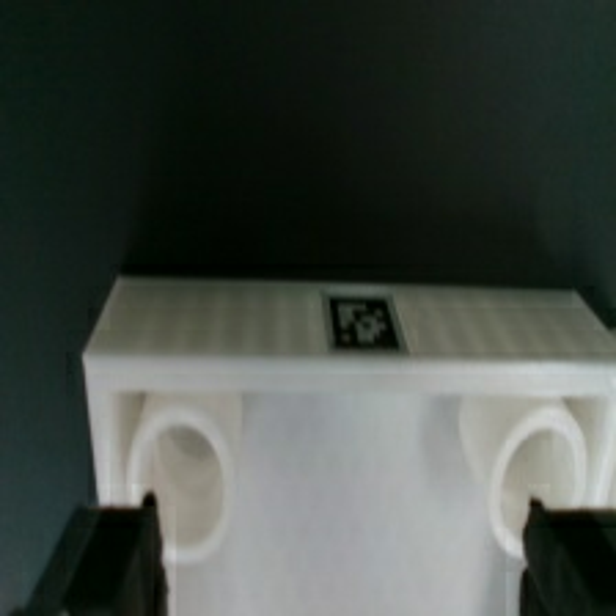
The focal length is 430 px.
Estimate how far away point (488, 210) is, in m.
0.149
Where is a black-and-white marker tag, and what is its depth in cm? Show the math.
Position in the image: (364, 320)
Opposite edges: (328, 323), (397, 323)
Apparent size = 397 − 328 = 69 px
Real size ≈ 2.2 cm
Distance from the camera = focal length × real size ÷ apparent size = 430 × 2.2 ÷ 69 = 13.7 cm
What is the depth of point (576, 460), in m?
0.141
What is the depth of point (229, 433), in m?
0.135
